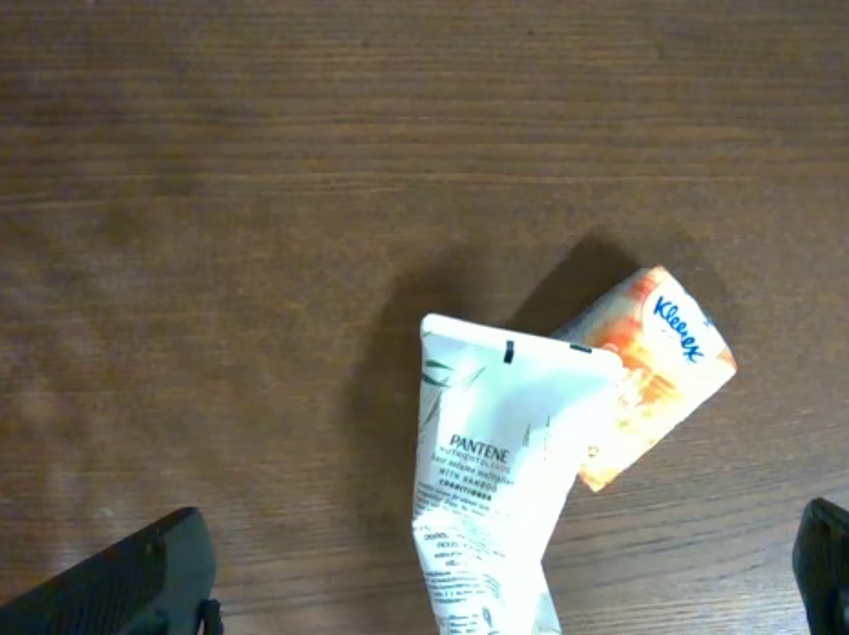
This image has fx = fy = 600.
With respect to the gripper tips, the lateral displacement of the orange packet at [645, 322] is 0.051 m to the right.
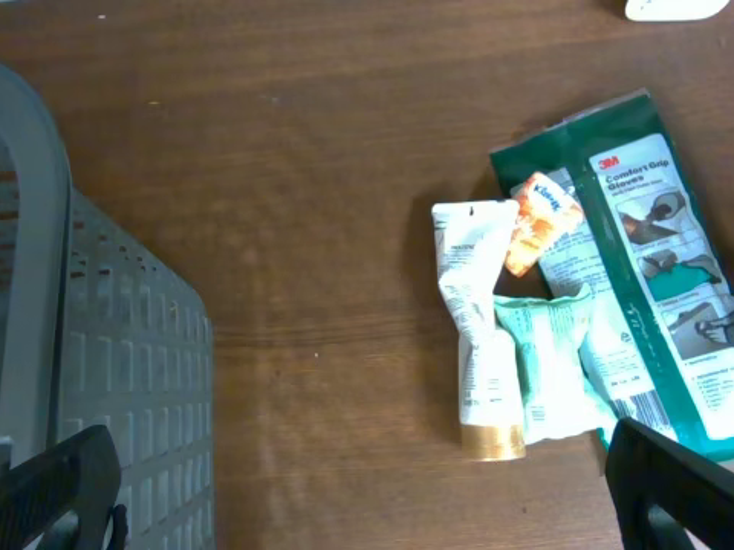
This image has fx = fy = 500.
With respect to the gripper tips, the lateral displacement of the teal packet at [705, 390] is 0.267 m to the right.
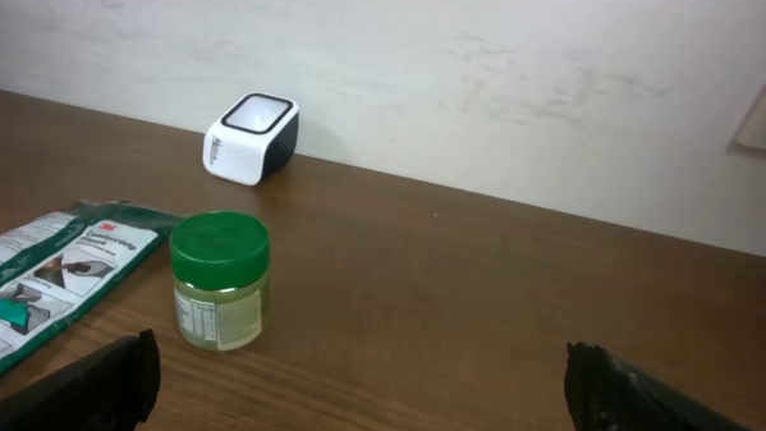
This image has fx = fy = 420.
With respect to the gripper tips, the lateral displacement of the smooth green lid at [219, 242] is 0.091 m to the left.
